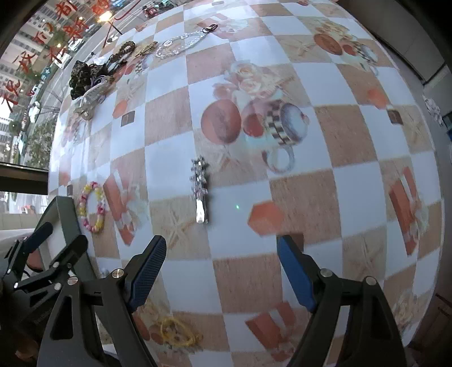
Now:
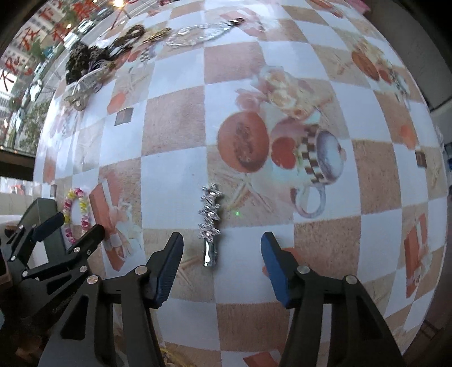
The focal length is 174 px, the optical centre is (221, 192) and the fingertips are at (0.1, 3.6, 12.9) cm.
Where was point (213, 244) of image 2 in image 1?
[204, 203]
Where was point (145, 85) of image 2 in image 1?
[142, 92]
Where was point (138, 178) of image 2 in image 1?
[143, 163]
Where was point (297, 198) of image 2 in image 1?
[268, 158]
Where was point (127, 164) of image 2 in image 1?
[134, 154]
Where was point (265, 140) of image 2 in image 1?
[238, 119]
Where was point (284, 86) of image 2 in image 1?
[251, 75]
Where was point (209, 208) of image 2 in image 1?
[198, 174]
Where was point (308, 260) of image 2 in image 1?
[287, 212]
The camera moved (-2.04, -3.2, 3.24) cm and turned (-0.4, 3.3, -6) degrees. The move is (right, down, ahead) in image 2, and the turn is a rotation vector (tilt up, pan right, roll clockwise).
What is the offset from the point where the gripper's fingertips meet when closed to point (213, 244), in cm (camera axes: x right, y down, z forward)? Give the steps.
Match in image 1: (204, 203)
Lens distortion: small
Without the rotation = (204, 203) rotated by (0.4, -3.3, 6) degrees = (193, 199)
Disparity in y = 199 - 244 = -45 px
Pixels from centre = 199 - 192 = 7 px
Depth = (focal length * move down - pixels from centre * move ahead) / disparity = (174 * (-3.2) - 7 * 3.24) / (-45) = (-556.8 - 22.68) / (-45) = -579.48 / (-45) = 12.9 cm
Right of the camera = (x - centre x) * depth / focal length = (213 - 221) * 12.9 / 174 = -0.6 cm
Down from the camera = (y - centre y) * depth / focal length = (244 - 192) * 12.9 / 174 = 3.9 cm
From the fingertips = (right, down, depth) - fingertips = (-0.6, 3.9, 12.9) - (0.1, 3.6, 12.9) = (-0.7, 0.3, 0.0) cm
If I closed now, would that point be between the fingertips? yes
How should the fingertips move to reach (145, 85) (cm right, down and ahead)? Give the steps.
Match in image 1: (142, 92)
Lens distortion: too large to triangulate
Estimated depth ≈ 15.9 cm
Right of the camera ≈ -8.8 cm
Down from the camera ≈ -12.4 cm
From the fingertips = (right, down, depth) - fingertips = (-8.8, -12.4, 15.9) - (0.1, 3.6, 12.9) = (-8.9, -16.0, 3.0) cm
If I closed now, would that point be between the fingertips? no
